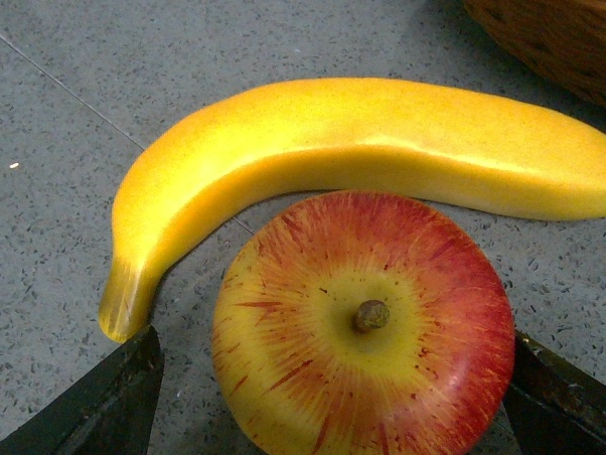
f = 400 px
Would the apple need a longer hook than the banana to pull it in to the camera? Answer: No.
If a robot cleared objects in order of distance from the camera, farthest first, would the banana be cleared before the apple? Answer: Yes.
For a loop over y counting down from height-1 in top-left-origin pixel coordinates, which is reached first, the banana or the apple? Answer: The apple.
